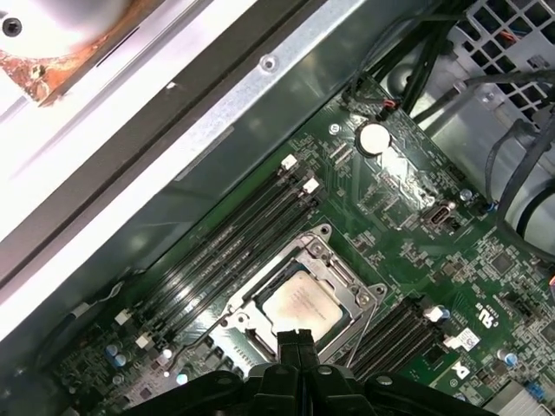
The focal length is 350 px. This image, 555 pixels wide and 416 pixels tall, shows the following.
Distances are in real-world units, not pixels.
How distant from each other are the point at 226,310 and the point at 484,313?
0.580ft

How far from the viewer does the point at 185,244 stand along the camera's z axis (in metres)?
0.236

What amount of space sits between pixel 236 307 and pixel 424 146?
6.66 inches

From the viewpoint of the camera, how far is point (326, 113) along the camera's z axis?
23.6cm

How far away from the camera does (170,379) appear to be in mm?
237

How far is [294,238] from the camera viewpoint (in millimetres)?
234

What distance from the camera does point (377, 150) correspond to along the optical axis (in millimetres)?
229

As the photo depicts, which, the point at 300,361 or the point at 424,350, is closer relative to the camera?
the point at 300,361

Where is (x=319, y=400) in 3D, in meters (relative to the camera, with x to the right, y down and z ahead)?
(0.012, 0.054, 0.097)

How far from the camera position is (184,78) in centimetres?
8.5

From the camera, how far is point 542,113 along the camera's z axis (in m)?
0.225

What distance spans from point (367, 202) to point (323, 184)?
0.032 m

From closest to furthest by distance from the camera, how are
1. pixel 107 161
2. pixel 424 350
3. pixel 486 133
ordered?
pixel 107 161 → pixel 424 350 → pixel 486 133

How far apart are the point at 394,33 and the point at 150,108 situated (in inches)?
7.90

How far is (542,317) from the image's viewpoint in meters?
0.234

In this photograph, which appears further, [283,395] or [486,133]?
[486,133]

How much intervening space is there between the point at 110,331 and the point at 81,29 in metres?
0.216

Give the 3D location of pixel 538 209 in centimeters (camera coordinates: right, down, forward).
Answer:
(18.9, -0.2, 24.4)

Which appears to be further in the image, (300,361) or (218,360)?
(218,360)

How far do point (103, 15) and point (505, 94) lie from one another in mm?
290

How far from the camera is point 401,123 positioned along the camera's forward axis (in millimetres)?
235

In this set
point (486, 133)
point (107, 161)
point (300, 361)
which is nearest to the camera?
point (107, 161)

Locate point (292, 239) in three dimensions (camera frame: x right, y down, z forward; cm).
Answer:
(1.1, 1.9, 23.4)
